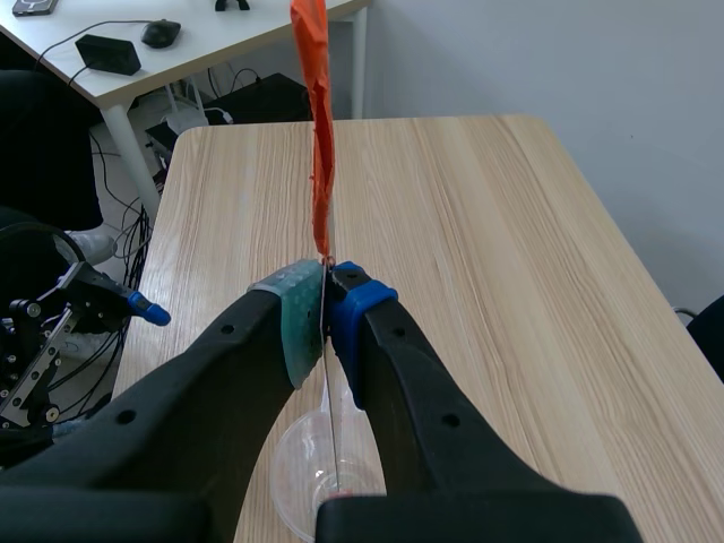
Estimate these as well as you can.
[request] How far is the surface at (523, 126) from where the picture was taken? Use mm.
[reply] 732 mm
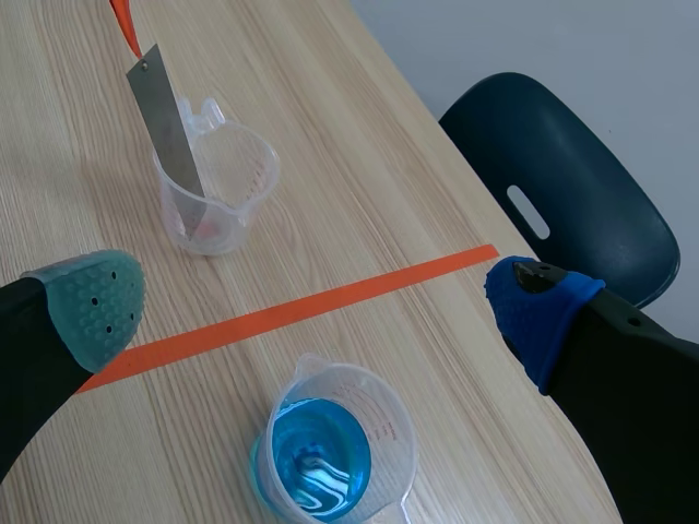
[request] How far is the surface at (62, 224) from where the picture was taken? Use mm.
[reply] 338 mm
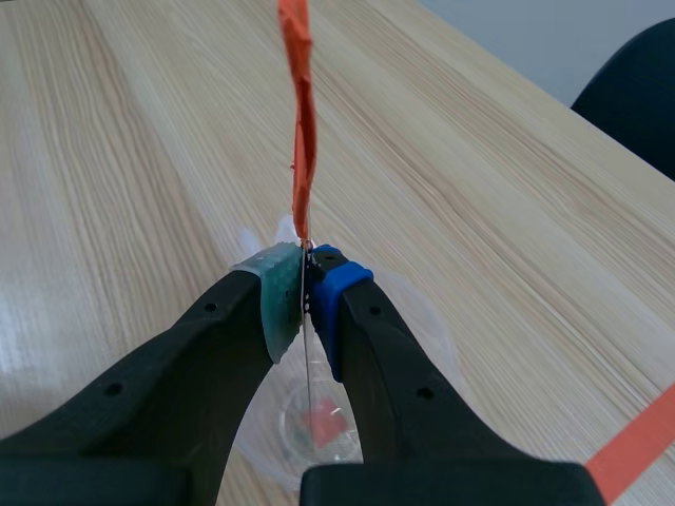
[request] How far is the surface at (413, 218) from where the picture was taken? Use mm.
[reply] 319 mm
